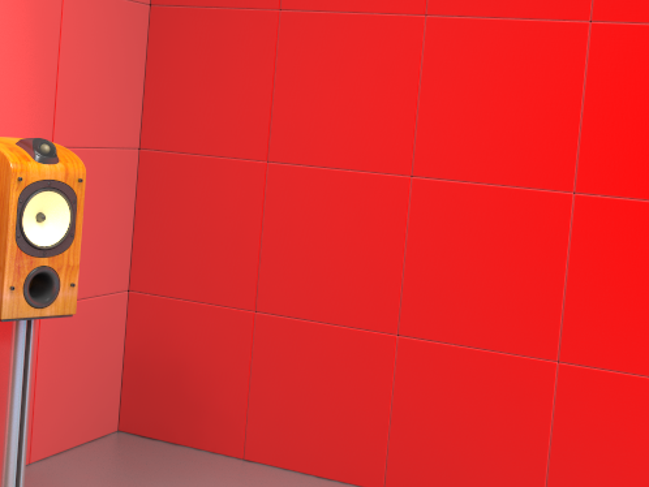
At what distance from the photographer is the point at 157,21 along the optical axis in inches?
154

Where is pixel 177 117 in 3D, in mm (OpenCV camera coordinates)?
(-502, -430, 3918)

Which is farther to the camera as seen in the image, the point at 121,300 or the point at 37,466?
the point at 121,300

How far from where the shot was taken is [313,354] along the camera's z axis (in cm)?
377

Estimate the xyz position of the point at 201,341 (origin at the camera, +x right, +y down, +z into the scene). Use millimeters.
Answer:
(-419, 333, 3935)

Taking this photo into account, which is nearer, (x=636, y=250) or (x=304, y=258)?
(x=636, y=250)

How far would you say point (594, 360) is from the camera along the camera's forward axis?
3.42 metres

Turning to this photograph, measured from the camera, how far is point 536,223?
3455 millimetres

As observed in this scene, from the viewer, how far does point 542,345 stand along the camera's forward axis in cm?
347

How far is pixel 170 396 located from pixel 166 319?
0.26m

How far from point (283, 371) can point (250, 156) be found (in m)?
0.72

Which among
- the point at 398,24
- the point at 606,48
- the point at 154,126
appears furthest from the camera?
the point at 154,126

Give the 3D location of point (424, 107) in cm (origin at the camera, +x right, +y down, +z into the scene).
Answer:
(31, -42, 357)

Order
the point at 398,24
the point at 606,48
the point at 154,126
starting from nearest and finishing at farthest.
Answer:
the point at 606,48, the point at 398,24, the point at 154,126

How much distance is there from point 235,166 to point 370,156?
48 cm

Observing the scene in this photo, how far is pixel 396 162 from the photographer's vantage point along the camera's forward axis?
3.62m

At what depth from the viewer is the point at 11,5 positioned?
10.7 feet

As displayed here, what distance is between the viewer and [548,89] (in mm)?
3414

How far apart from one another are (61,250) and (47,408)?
3.75 ft

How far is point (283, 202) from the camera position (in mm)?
3778

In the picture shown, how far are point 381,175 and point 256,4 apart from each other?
28.1 inches

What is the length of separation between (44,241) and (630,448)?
179cm

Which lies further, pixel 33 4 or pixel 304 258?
pixel 304 258
